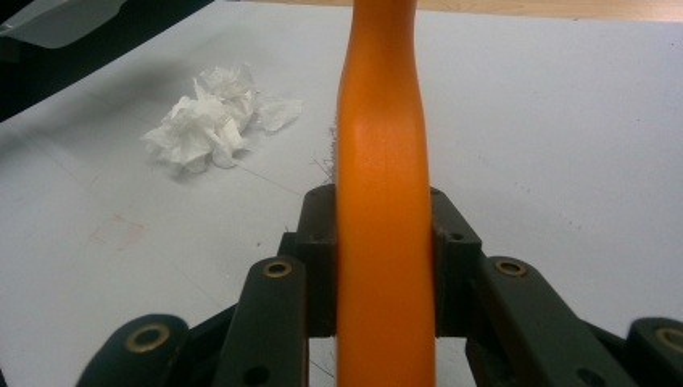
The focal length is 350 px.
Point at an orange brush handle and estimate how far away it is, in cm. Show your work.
Position in the image: (385, 279)
Edge pixels: (339, 193), (429, 193)
Size in pixels = 429 − 339 = 90 px
True size ≈ 2.2 cm
Depth = focal length × true size / size in pixels = 350 × 2.2 / 90 = 8.6 cm
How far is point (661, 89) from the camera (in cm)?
24.8
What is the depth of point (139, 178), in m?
0.322
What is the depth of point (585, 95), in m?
0.261
